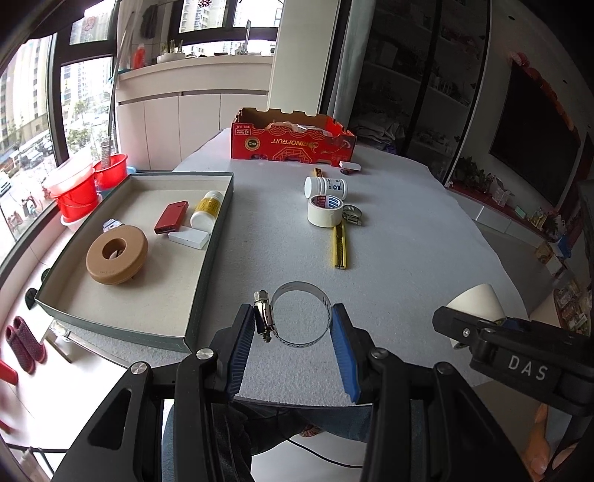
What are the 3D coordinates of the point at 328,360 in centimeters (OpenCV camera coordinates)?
(3.4, 9.8, 19.1)

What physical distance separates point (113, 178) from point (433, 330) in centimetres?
167.3

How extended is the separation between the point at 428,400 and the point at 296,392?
132mm

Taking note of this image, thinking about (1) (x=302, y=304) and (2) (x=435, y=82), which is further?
(2) (x=435, y=82)

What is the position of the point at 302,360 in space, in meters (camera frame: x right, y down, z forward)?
(0.010, 0.095, 0.188)

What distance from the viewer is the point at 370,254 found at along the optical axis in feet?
1.008

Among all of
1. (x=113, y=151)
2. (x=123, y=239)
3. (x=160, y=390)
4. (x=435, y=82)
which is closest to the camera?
(x=160, y=390)

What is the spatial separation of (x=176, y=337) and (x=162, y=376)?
3.52 inches

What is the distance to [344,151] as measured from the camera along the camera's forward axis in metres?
0.496

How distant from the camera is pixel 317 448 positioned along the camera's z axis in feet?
1.614

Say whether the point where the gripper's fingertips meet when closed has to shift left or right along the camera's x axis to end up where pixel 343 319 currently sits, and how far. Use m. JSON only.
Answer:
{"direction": "right", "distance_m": 0.025}

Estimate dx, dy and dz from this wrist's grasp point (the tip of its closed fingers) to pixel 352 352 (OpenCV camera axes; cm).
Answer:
(2.3, 0.3, -5.1)

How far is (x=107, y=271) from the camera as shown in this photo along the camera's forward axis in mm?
179

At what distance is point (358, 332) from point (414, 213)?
1.363 feet

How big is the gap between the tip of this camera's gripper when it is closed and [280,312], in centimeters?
9.5

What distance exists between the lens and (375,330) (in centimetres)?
22.0

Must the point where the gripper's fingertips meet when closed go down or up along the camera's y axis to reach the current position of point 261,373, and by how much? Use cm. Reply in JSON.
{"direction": "down", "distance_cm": 6.7}

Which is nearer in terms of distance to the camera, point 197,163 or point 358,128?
point 197,163

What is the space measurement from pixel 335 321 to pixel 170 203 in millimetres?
326

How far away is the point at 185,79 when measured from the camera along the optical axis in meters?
0.934

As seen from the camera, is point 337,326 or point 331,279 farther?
point 331,279

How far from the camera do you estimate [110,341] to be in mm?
158

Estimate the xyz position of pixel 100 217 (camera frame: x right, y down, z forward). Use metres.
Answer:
(-0.289, -0.054, 0.253)

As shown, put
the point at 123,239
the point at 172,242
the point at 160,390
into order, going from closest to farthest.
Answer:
the point at 160,390 → the point at 123,239 → the point at 172,242

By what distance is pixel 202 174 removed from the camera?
0.344 metres

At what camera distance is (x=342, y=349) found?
0.088 m

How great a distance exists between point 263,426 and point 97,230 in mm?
408
